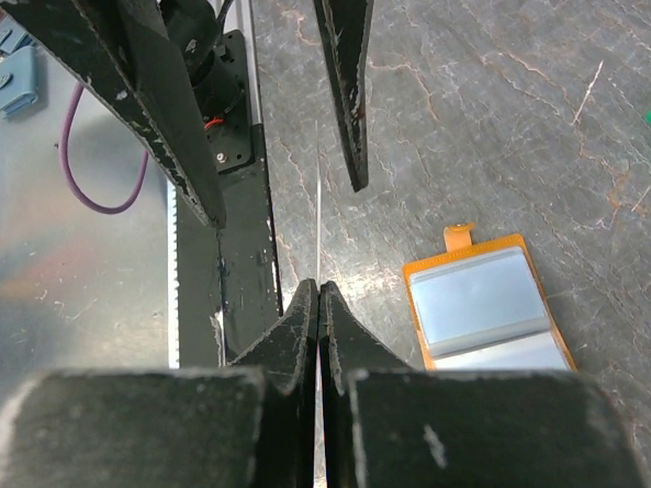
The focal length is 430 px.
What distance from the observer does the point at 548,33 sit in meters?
0.404

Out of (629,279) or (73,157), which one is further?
(73,157)

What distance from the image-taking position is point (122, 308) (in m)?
0.479

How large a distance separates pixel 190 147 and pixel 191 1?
332 mm

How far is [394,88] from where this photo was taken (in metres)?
0.445

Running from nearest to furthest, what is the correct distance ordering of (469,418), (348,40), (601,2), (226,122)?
(469,418), (348,40), (601,2), (226,122)

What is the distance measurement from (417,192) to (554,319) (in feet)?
0.516

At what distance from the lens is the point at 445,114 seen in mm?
416

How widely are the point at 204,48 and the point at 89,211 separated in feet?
0.893

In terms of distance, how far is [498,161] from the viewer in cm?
38.4

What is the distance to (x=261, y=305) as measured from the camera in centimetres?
42.2

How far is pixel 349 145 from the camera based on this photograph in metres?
0.123

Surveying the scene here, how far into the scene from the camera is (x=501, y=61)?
411 millimetres

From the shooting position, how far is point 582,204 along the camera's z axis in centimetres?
34.9

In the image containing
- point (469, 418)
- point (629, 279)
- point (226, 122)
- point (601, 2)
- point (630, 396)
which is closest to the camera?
point (469, 418)

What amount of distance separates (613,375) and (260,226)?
1.080ft

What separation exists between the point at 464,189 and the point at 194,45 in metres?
0.285

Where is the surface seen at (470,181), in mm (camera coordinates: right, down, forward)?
(131, -57, 387)

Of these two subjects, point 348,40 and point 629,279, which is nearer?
point 348,40

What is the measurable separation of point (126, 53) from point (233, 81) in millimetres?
418

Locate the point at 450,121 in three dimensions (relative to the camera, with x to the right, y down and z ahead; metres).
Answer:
(0.120, -0.118, 0.412)

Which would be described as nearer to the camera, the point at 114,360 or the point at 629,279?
the point at 629,279

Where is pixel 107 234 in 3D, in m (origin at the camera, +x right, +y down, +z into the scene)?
(-0.267, -0.012, 0.522)
